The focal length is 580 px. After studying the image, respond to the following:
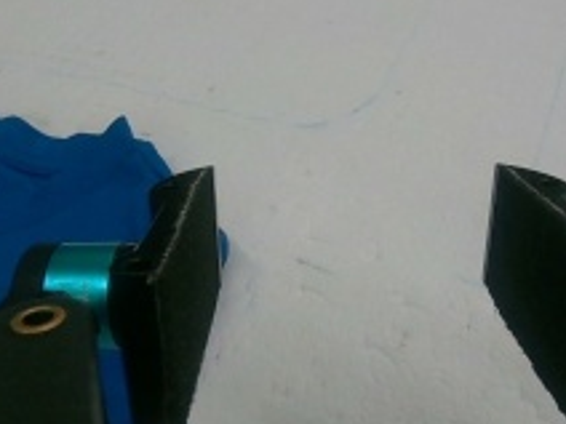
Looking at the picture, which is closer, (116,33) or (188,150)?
(188,150)

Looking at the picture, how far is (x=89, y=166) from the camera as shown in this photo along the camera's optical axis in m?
0.23

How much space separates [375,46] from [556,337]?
0.718 ft

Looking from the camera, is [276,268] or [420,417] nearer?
[420,417]

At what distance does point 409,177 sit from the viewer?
0.726ft

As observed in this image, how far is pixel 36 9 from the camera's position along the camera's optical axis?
35.4 cm

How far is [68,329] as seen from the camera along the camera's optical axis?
69mm

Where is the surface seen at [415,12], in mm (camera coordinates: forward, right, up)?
(299, 69, 104)

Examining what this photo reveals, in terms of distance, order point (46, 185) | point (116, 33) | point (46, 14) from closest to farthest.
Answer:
point (46, 185), point (116, 33), point (46, 14)

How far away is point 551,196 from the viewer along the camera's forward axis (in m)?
0.09

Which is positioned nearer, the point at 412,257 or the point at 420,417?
the point at 420,417

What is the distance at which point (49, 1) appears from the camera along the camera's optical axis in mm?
357

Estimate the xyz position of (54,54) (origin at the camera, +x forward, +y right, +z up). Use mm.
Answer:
(315, -123, 85)

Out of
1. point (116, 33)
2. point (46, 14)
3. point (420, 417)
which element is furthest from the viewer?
point (46, 14)

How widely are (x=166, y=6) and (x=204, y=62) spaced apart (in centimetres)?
6.8

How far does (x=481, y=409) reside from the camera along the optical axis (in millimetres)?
159

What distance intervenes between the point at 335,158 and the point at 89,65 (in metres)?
0.15

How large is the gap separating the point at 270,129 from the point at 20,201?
0.11 m

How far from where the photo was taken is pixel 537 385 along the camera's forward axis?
0.16m

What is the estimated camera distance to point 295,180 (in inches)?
8.99

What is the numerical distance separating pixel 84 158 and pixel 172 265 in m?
0.17

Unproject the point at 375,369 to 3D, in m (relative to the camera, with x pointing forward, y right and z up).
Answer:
(0.171, 0.027, -0.047)

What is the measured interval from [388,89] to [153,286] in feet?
0.67
